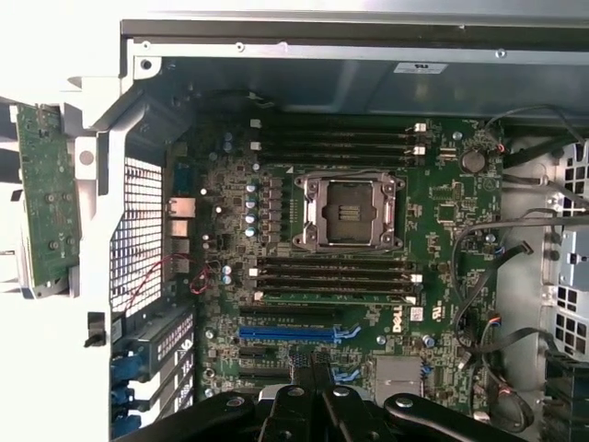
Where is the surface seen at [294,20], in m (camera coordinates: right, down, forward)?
(0.001, -0.107, 0.189)

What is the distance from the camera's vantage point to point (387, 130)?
33.6 centimetres

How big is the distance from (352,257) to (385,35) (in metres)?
0.20

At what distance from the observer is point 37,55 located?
1.189ft

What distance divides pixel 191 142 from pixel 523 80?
27.3cm

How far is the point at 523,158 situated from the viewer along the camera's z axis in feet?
1.14

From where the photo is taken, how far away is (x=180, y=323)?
0.30 meters

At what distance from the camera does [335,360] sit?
0.35 m

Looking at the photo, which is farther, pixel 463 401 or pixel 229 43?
pixel 463 401

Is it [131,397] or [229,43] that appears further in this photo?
[131,397]

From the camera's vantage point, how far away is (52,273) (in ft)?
1.02

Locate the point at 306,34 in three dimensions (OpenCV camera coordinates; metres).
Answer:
(0.006, -0.100, 0.190)

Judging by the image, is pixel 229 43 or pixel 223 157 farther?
pixel 223 157

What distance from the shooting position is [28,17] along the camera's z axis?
1.184ft

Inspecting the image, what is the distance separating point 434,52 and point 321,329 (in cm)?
25.2

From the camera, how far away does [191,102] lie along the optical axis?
29.2 centimetres

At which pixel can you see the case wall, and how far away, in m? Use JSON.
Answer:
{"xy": [98, 212], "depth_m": 0.208}

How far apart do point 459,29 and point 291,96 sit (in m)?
0.14
